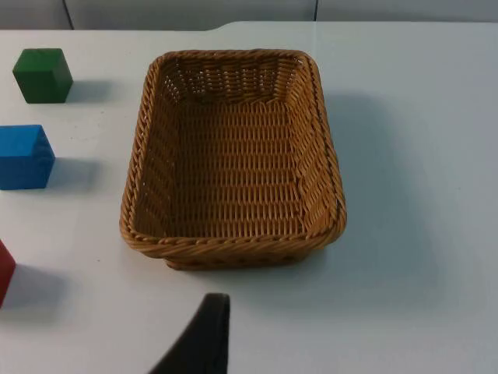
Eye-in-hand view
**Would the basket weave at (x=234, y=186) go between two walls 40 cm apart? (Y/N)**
Y

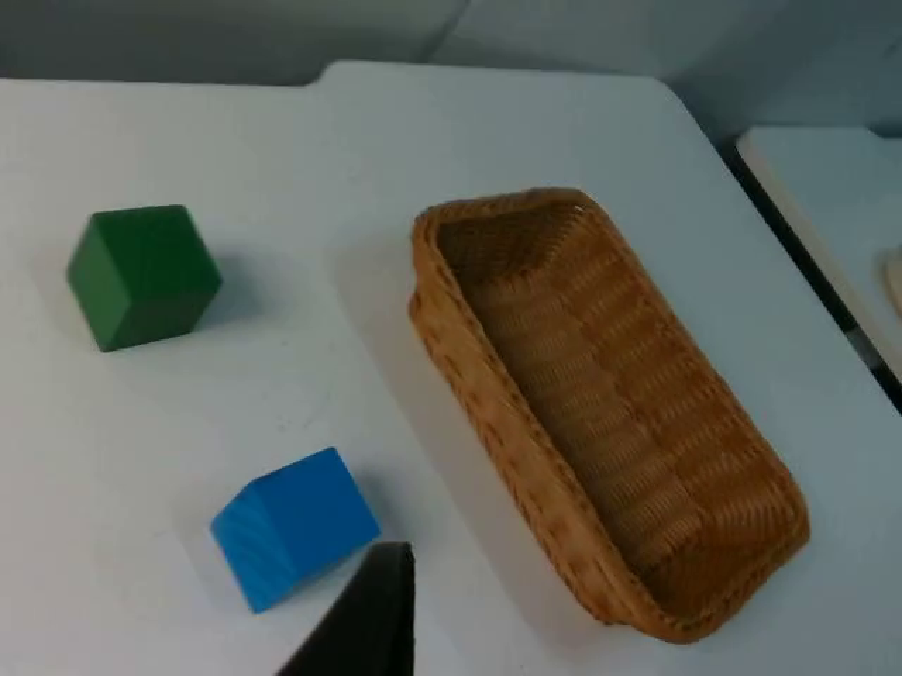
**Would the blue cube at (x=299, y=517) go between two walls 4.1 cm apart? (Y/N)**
N

